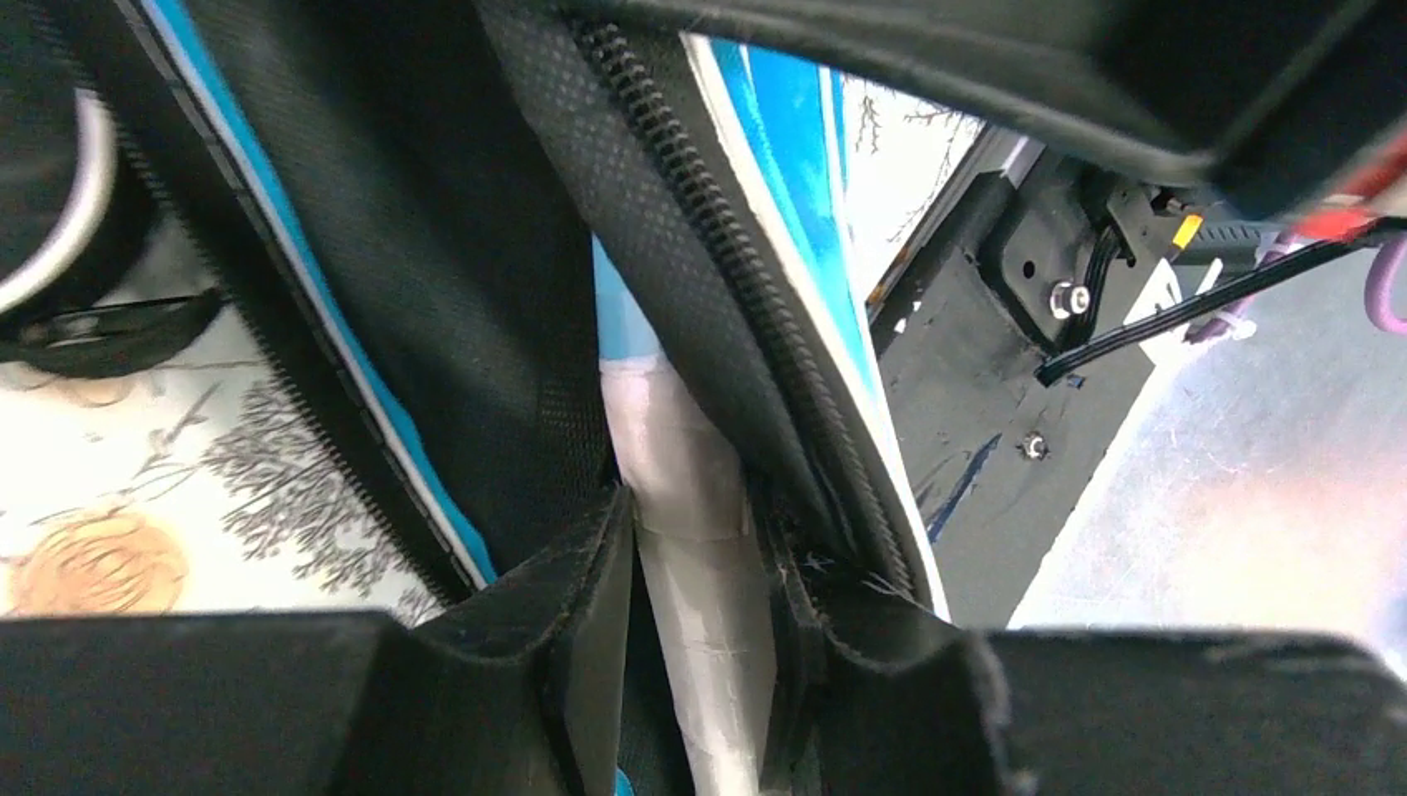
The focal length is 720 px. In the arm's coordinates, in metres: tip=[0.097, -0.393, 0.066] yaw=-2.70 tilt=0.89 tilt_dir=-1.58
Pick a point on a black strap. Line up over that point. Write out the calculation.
Black strap: pixel (110, 340)
Spot straight below the gripper: (696, 495)
Error right in the image ≈ -0.105 m
Error up in the image ≈ 0.032 m
Image right, in the arm's axes = (cos(yaw), sin(yaw)) = (cos(-2.70), sin(-2.70)) = (-0.904, -0.427)
Image up, in the arm's axes = (-sin(yaw), cos(yaw)) = (0.427, -0.904)
Move = error right · image right + error up · image up = -0.105 · (-0.904, -0.427) + 0.032 · (0.427, -0.904) = (0.109, 0.016) m
Target = tip + move = (0.097, -0.393) + (0.109, 0.016) = (0.206, -0.377) m
Length of the move = √(0.109² + 0.016²) = 0.110 m
Lined up to begin with (within 0.02 m)? 0.110 ≥ 0.02, so no
